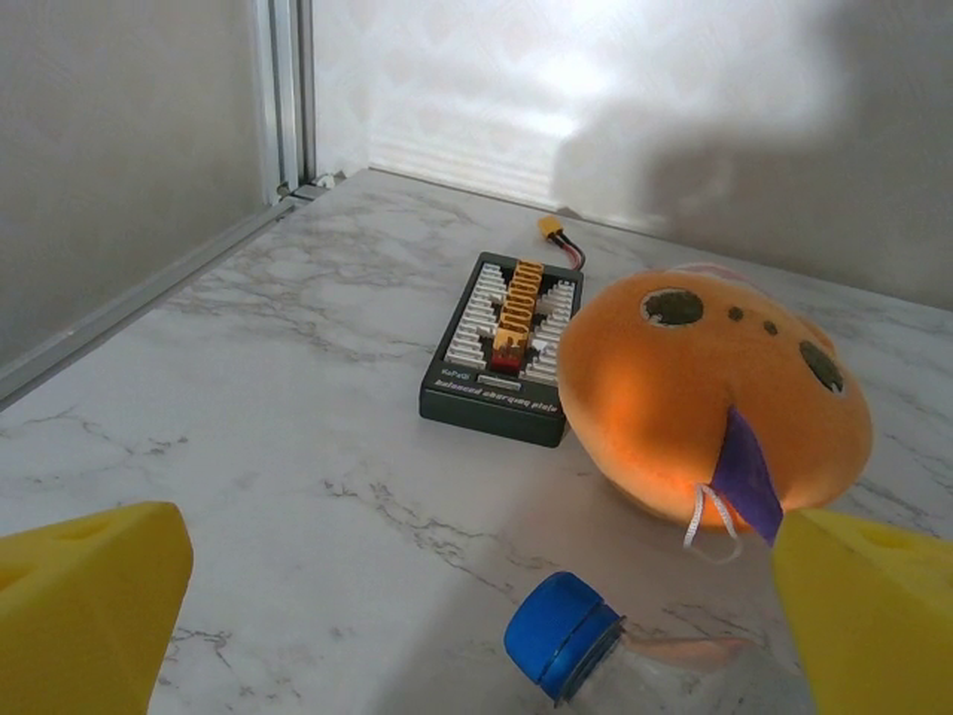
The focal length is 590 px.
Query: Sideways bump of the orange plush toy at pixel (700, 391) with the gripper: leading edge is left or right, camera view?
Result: right
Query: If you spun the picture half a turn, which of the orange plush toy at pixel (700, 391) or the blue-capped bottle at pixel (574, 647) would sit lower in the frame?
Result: the orange plush toy
